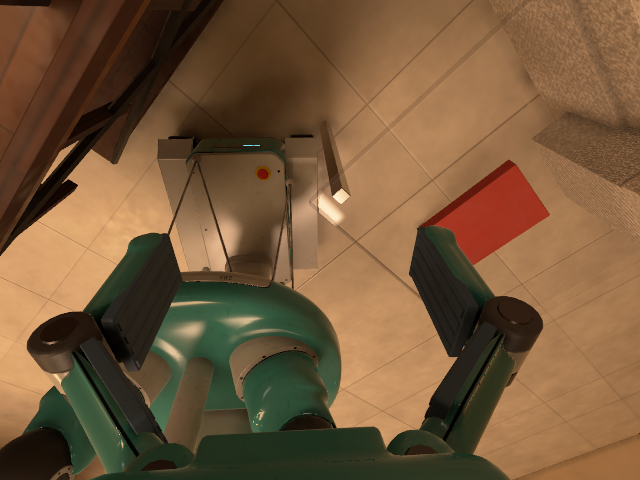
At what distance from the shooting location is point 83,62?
259 millimetres

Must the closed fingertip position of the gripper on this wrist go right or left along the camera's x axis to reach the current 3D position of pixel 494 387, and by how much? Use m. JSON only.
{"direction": "right", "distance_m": 0.053}

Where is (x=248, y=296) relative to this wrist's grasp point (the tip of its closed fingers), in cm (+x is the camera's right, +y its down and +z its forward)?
(-11.1, 9.0, 42.2)

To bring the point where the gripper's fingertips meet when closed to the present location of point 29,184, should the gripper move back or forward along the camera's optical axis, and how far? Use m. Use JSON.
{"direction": "forward", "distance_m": 0.196}

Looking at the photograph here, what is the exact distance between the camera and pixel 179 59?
3.102ft

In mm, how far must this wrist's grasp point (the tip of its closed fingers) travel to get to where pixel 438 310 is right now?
58

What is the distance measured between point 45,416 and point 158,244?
1.934ft

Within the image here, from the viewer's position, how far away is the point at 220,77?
104.9 centimetres

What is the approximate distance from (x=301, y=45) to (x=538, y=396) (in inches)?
101.89

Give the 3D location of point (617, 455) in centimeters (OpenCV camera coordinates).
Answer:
(241.0, 174.5, 267.3)

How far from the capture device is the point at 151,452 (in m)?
0.062

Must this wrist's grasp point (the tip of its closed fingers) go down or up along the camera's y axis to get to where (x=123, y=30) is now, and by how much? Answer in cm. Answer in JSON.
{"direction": "up", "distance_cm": 17.8}

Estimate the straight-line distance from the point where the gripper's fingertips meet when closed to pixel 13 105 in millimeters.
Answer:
354

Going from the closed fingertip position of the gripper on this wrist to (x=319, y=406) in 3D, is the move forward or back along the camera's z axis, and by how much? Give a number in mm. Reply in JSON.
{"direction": "forward", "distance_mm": 382}

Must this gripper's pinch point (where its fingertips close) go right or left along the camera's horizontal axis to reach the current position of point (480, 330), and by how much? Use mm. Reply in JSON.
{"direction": "right", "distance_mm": 52}

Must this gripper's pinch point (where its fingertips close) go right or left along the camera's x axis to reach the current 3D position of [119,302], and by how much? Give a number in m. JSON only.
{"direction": "left", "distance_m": 0.049}

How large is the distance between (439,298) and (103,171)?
4.574 feet

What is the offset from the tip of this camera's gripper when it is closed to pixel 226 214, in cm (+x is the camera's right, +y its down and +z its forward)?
(-29.7, -8.9, 94.5)

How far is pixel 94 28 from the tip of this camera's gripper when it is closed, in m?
0.254

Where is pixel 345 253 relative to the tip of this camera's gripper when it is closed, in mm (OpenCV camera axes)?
(123, 55, 1336)
